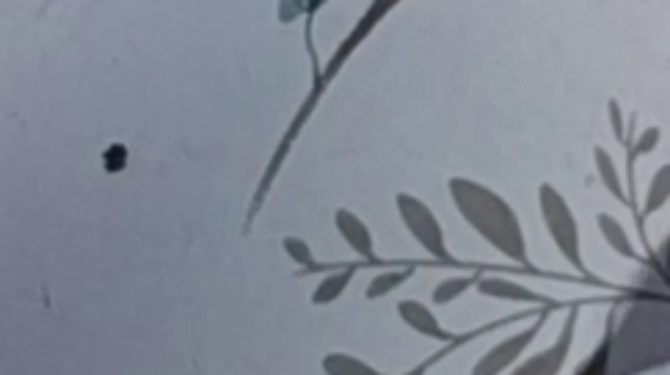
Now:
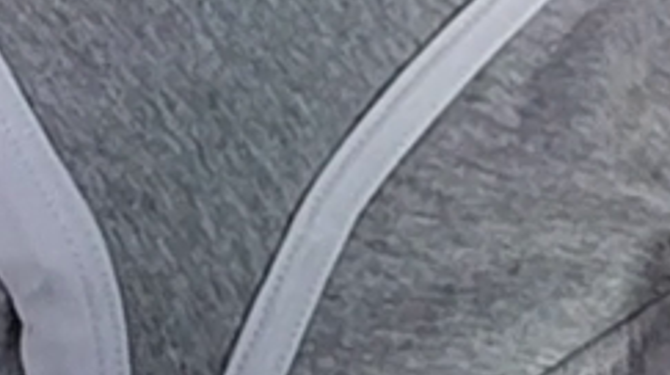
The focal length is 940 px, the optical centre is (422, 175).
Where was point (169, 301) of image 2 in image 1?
out of view
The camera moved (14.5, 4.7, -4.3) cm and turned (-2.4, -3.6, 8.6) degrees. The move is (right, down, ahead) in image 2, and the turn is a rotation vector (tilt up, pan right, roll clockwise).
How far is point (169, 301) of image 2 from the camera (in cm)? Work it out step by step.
Same point in image 1: out of view, so can't triangulate
Depth by eye ~ 15.7 cm
